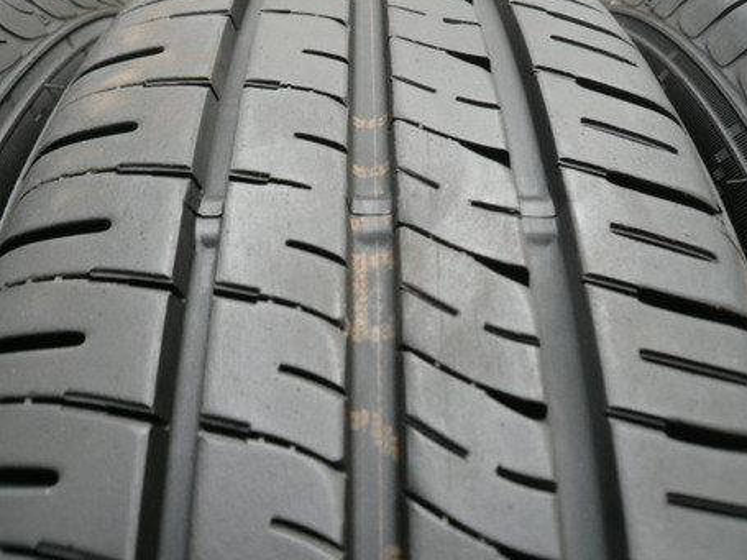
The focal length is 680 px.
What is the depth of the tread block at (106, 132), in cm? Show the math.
Edges: (37, 147), (206, 127)
Physical span ~ 3.4 cm
Span in the image = sqrt((206 - 37)**2 + (147 - 127)**2) = 170 px
Depth = focal length * physical span / span in the image = 680 * 3.4 / 170 = 13.6 cm
